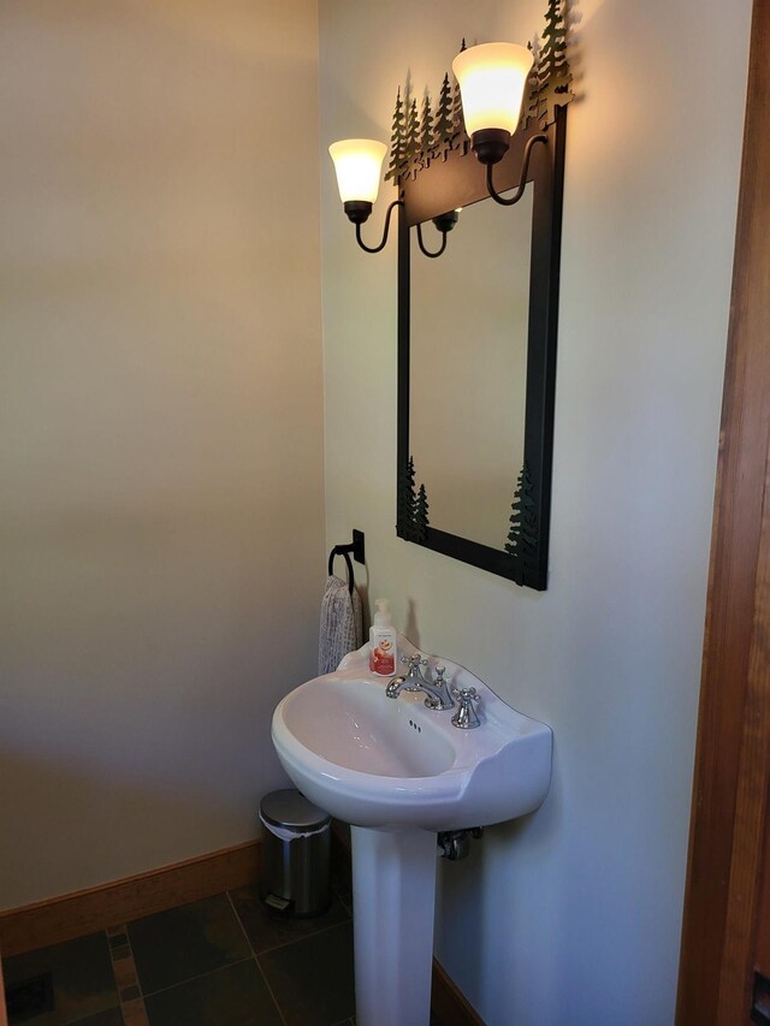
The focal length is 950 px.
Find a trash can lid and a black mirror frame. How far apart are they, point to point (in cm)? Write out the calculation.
Trash can lid: at (292, 811), depth ≈ 241.6 cm
Black mirror frame: at (540, 334), depth ≈ 163.8 cm
Difference across the image ≈ 118.4 cm
Depth difference = 241.6 - 163.8 = 77.8 cm
Total distance = √(difference across the image² + depth difference²) = √(118.4² + 77.8²) = 141.7 cm
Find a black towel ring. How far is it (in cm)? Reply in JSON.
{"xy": [347, 556], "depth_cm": 233.8}
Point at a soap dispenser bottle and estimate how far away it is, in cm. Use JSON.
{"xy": [383, 641], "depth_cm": 203.4}
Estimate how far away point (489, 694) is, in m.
1.84
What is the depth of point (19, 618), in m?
2.21
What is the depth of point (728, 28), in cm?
134.7
